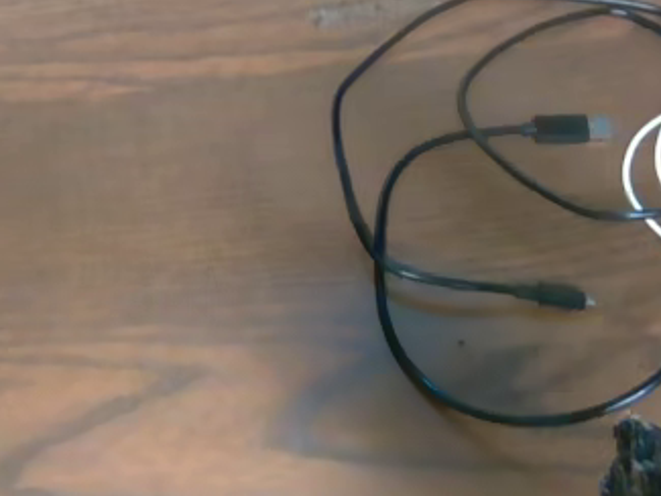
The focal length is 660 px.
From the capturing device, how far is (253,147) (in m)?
0.376

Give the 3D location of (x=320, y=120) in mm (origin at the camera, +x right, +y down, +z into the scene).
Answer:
(-7, -73, 383)

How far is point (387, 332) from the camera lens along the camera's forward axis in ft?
1.060

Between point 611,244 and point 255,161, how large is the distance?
0.190m

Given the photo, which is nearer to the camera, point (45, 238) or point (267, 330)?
point (267, 330)

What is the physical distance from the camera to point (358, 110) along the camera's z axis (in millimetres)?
384

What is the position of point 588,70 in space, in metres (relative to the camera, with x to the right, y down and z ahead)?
(0.145, -0.101, 0.391)

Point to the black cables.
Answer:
(436, 285)

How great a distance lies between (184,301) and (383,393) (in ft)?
0.360

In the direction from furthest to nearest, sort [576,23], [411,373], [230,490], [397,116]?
[576,23], [397,116], [411,373], [230,490]

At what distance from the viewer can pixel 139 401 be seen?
1.020 feet

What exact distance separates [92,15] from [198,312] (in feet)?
0.761

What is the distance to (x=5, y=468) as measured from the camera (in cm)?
29.7

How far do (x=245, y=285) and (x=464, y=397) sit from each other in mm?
120

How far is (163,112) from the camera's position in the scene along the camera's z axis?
390 mm

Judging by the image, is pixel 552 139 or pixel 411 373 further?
pixel 552 139

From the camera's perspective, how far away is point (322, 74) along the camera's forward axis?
1.307ft

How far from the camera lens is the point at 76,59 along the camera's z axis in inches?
16.24
